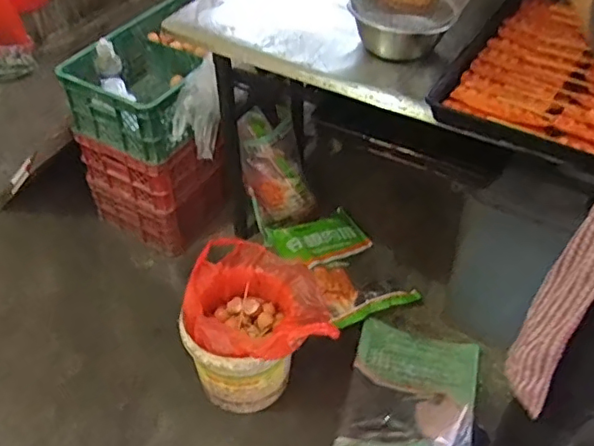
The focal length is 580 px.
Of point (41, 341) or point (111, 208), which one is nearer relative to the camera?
point (41, 341)

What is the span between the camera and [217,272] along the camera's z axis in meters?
1.326

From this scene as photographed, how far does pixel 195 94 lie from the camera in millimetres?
1454

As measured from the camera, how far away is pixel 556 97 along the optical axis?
1.040m

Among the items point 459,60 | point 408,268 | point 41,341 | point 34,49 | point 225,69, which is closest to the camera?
point 459,60

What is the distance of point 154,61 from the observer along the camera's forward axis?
1720 mm

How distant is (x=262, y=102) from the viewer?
1.714 metres

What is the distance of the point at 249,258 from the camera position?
4.577 feet

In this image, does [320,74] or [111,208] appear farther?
[111,208]

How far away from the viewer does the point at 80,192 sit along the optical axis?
1847mm

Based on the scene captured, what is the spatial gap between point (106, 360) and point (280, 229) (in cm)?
61.1

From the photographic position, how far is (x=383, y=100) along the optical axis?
1080mm

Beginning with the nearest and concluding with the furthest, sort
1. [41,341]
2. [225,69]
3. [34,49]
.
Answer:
[225,69] → [41,341] → [34,49]

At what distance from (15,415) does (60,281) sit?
14.82 inches

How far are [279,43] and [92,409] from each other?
3.157 feet

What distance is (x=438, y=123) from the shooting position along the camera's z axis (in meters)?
1.028

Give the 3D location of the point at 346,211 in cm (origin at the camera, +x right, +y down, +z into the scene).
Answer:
(15.7, -3.6, 183.4)

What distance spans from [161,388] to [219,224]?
1.785 ft

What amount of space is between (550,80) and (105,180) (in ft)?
3.893

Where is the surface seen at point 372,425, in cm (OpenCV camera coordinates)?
(16.6, 44.5, 126.3)

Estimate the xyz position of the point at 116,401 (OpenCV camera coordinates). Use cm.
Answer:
(-44.1, 43.6, 138.7)

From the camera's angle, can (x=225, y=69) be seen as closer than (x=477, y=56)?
No

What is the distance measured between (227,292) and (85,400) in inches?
17.88
